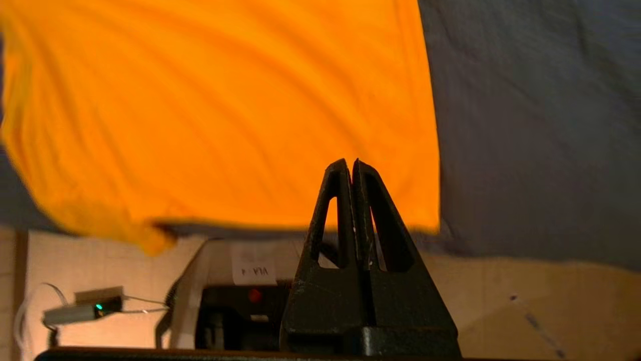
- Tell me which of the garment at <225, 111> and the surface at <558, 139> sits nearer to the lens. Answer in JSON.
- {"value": "surface at <558, 139>"}
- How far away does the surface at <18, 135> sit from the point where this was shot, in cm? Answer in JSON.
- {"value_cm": 44.1}
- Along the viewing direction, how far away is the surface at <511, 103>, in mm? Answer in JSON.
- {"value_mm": 304}
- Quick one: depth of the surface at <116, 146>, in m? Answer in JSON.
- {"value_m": 0.412}
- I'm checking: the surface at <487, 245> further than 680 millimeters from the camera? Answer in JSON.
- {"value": false}
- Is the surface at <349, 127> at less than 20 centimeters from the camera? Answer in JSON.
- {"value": false}
